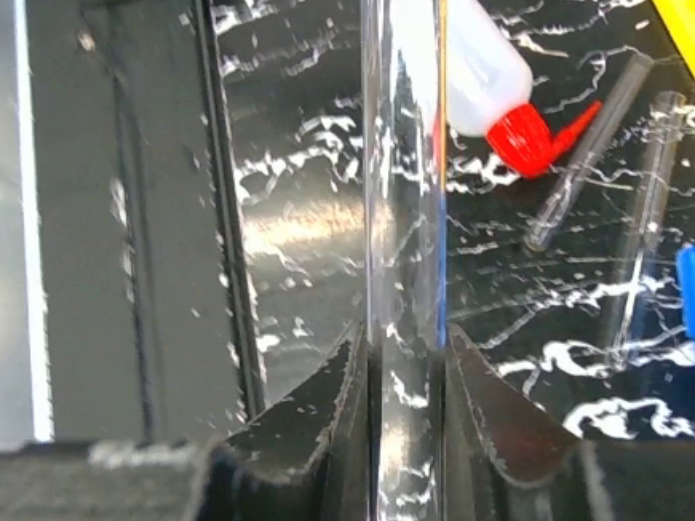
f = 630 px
<question>Pixel 106,179 and pixel 526,133: which is further from the camera?</question>
<answer>Pixel 106,179</answer>
<question>Pixel 691,306 and pixel 607,485: which is further from the camera?</question>
<answer>Pixel 691,306</answer>
<question>Pixel 572,288 and pixel 430,43: which is further from the camera?</question>
<answer>Pixel 572,288</answer>
<question>What is the Euclidean distance between pixel 106,179 and pixel 430,43?</question>
<answer>0.362 metres</answer>
<question>Using depth, how far is pixel 572,288 from pixel 644,202?</question>
<answer>0.073 metres</answer>
<question>Work out how far pixel 644,202 is from the camera's viewpoint.</question>
<answer>0.376 metres</answer>
